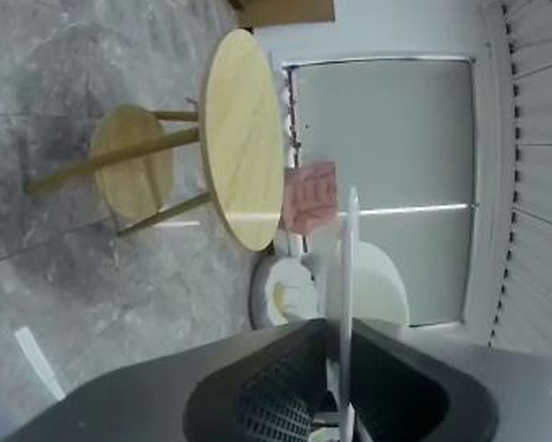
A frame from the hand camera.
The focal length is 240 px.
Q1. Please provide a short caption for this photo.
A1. Sideways view of a room from a gripper

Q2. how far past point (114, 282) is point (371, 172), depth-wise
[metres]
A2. Around 1.48m.

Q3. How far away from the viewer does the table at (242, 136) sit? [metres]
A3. Around 0.52m.

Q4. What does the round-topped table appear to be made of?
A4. It appears to be made of light-coloured wood.

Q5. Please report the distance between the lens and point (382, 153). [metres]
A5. Around 2.31m.

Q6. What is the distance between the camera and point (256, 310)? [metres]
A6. Around 2.18m.

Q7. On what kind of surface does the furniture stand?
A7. A grey, marble-patterned tiled floor

